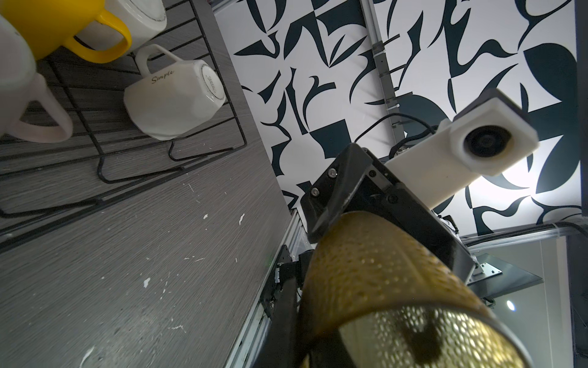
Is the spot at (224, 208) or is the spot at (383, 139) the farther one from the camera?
the spot at (383, 139)
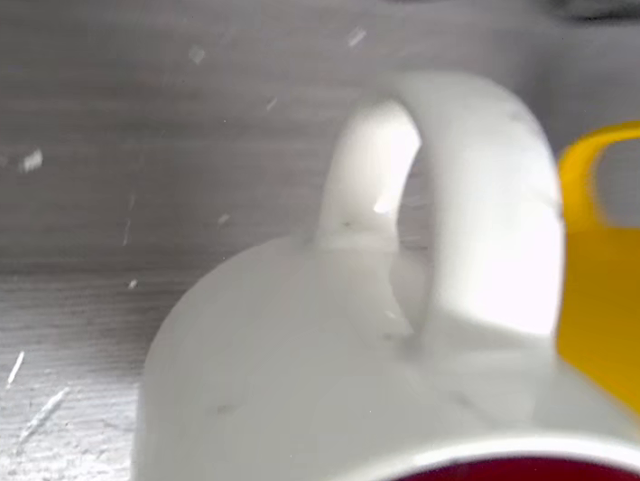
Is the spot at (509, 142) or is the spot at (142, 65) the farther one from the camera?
the spot at (142, 65)
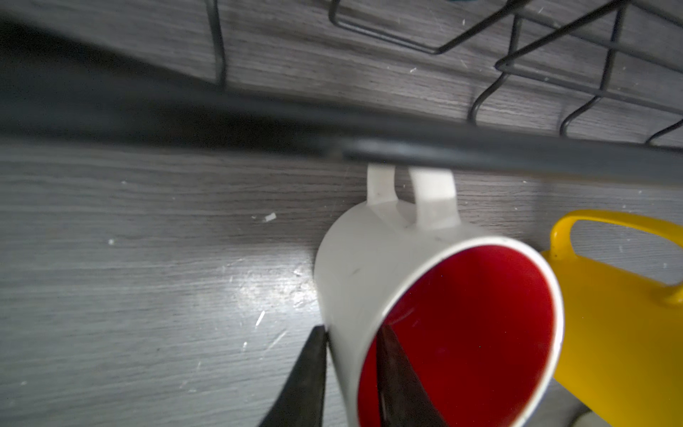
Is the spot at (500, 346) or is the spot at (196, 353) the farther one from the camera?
the spot at (196, 353)
